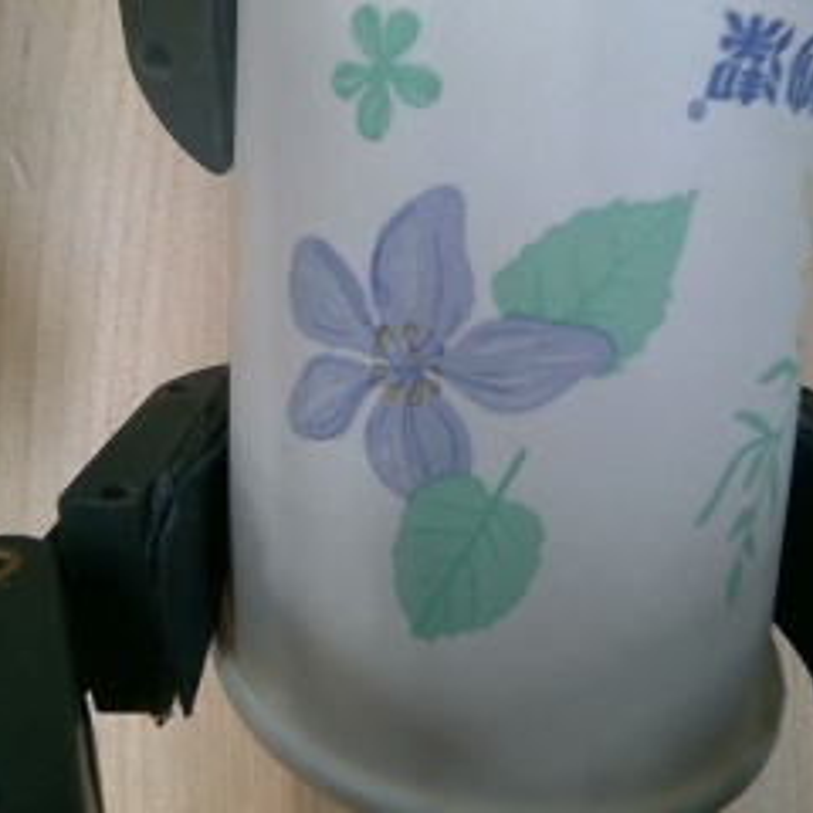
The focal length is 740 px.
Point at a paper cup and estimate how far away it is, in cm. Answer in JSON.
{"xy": [530, 164], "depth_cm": 4.6}
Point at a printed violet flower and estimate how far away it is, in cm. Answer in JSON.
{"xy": [509, 364], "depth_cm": 4.9}
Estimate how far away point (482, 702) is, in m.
0.054
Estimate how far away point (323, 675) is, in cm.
5.8
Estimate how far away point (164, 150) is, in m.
0.151
